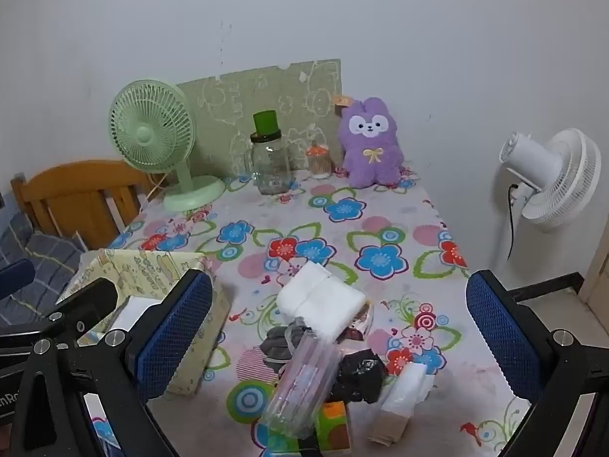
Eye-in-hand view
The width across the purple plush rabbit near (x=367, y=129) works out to 12.1 centimetres.
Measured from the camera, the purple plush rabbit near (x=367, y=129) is 67.8 centimetres away.
